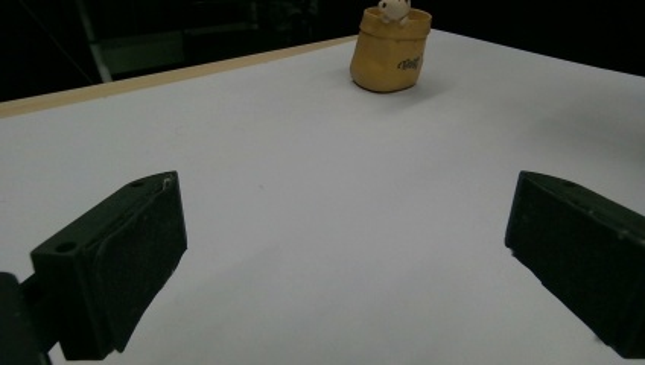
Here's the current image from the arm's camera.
Prompt: Compare the depth of the spot at x=183, y=262 and the pouch seen at x=390, y=49; which is closer to the camera?
Response: The spot at x=183, y=262

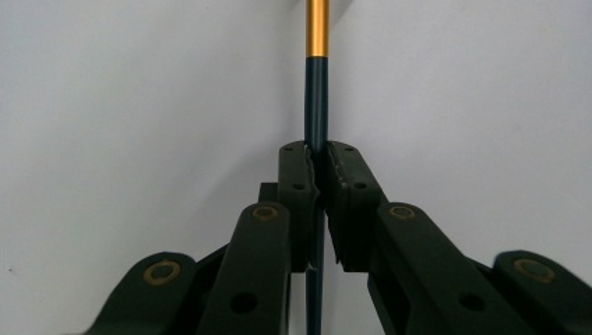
Prompt: Compare the depth of the handle seen at x=317, y=105 and the spot at x=134, y=180; which is closer to the camera?
Response: The handle seen at x=317, y=105

